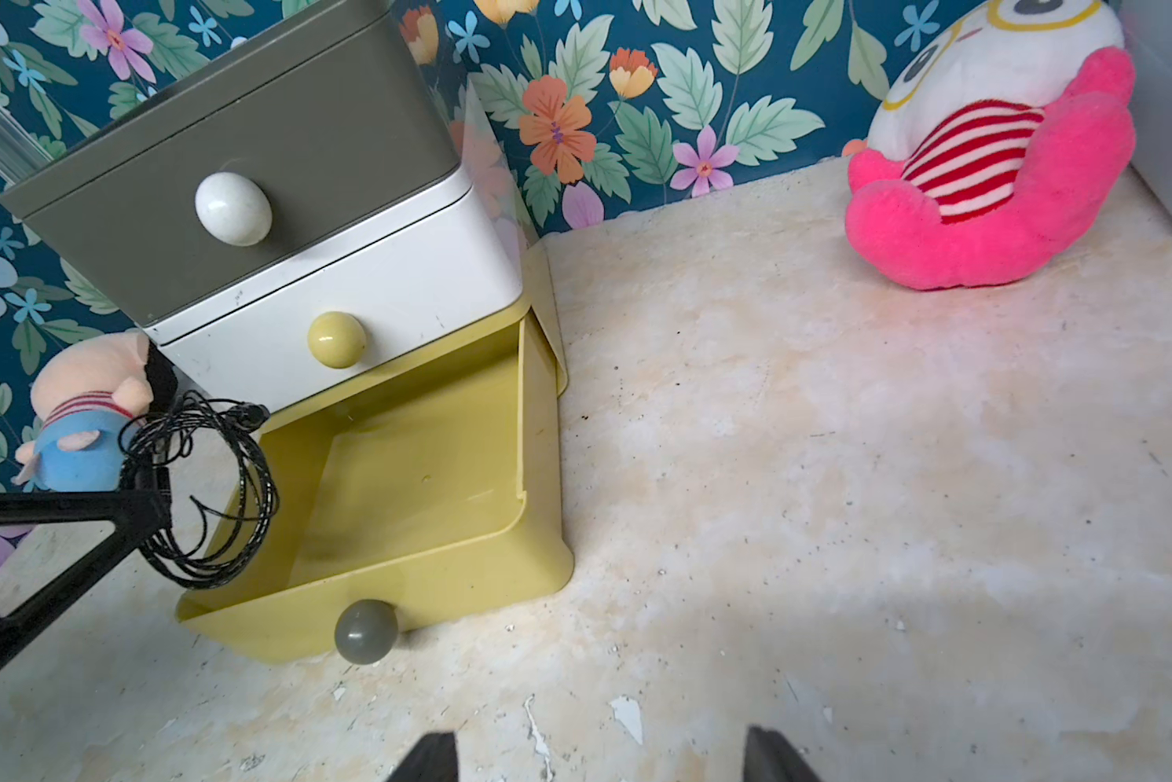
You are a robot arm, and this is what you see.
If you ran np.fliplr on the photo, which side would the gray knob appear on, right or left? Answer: right
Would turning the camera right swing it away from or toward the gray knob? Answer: away from
